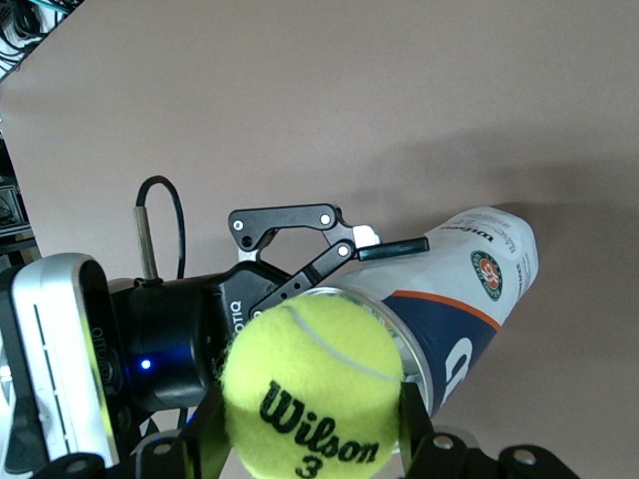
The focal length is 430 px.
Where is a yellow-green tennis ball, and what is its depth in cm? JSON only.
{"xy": [313, 375], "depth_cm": 13.0}
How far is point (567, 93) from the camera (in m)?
0.279
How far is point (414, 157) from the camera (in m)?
0.358
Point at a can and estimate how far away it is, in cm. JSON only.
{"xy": [444, 299], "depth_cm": 17.7}
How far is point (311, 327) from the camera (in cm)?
13.7
